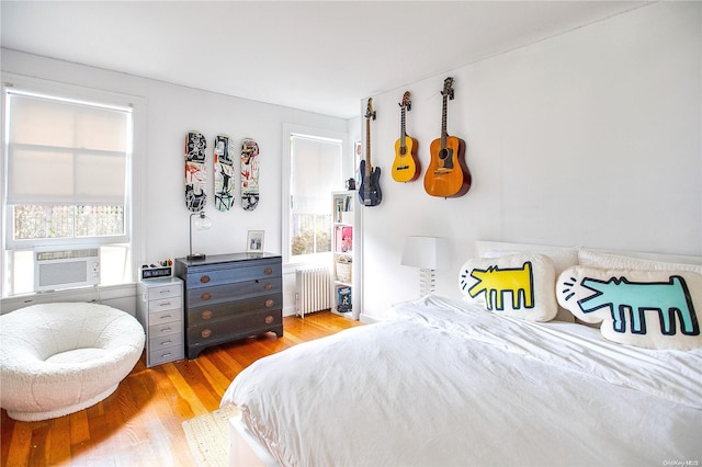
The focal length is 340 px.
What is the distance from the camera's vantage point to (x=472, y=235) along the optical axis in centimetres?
288

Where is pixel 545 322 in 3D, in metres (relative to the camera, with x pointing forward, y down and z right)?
(1.94, 0.51, 1.10)

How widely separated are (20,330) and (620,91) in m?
4.18

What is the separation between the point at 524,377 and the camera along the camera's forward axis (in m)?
1.36

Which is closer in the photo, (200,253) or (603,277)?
(603,277)

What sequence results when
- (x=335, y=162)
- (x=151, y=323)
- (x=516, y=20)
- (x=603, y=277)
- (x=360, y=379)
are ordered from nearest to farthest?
(x=360, y=379)
(x=603, y=277)
(x=516, y=20)
(x=151, y=323)
(x=335, y=162)

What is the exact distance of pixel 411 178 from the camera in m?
3.25

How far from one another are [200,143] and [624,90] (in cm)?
344

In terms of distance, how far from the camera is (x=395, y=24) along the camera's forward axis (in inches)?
88.7

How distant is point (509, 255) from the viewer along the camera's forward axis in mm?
2213

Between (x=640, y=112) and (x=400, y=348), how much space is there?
2029mm

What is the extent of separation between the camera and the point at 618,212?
2.17 m

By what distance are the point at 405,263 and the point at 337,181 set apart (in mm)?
1989

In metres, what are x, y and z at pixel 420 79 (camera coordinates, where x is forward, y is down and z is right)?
(3.22, -1.44, 0.65)

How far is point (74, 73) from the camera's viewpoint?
2846mm

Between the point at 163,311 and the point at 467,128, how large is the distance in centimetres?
298

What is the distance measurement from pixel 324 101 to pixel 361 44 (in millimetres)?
1406

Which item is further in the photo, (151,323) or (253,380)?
(151,323)

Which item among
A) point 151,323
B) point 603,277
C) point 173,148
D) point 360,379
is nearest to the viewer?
point 360,379

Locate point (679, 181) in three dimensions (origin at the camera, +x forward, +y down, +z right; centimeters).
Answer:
(196, -30, 188)

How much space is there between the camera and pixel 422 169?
326 centimetres

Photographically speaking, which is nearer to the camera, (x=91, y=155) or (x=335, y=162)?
(x=91, y=155)

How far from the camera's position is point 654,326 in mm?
1559
